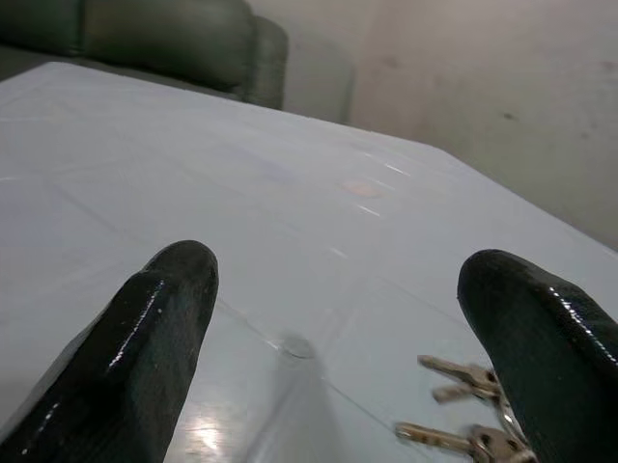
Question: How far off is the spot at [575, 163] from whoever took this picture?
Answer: 84.6cm

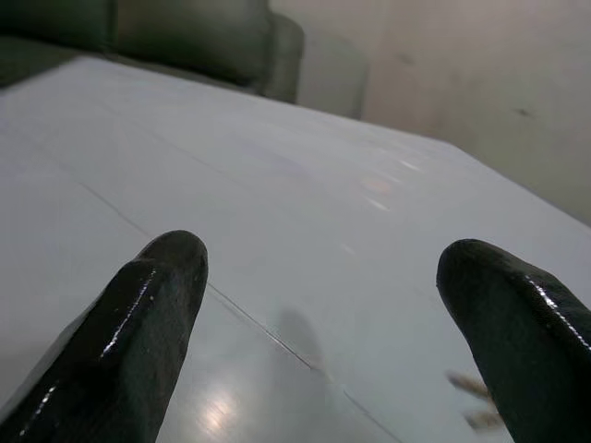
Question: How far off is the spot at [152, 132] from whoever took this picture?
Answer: 37.6cm

